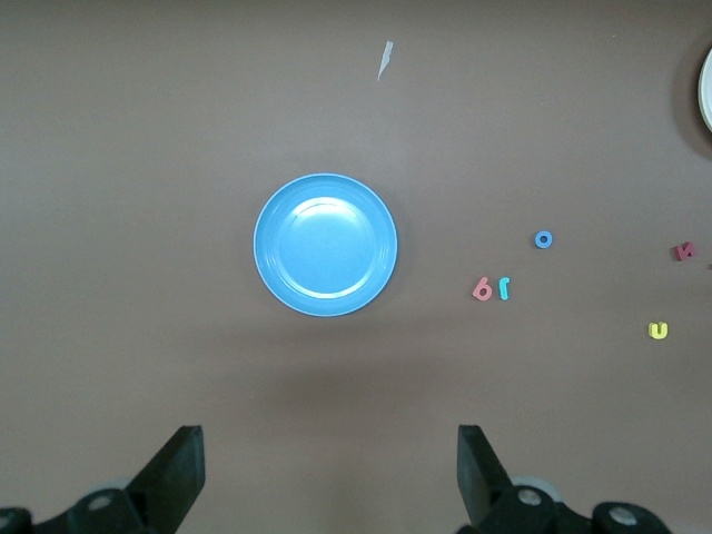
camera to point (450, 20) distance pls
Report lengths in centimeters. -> 59
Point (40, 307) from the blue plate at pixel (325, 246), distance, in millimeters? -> 422
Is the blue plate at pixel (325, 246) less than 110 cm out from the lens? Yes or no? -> Yes.
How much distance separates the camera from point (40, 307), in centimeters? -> 62
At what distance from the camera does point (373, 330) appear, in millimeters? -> 633
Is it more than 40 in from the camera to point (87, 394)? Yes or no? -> No.
